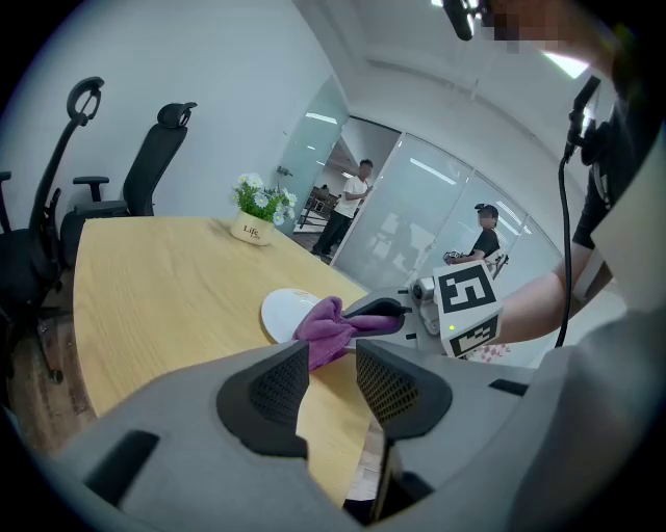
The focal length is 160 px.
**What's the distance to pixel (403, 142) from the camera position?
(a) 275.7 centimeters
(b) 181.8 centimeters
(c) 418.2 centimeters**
b

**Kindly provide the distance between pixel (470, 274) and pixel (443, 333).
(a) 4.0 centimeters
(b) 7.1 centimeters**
b

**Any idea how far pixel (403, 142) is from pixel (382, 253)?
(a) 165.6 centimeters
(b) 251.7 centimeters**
a

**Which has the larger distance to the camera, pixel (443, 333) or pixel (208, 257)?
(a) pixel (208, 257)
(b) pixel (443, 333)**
a

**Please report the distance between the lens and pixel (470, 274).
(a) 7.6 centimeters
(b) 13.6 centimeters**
b

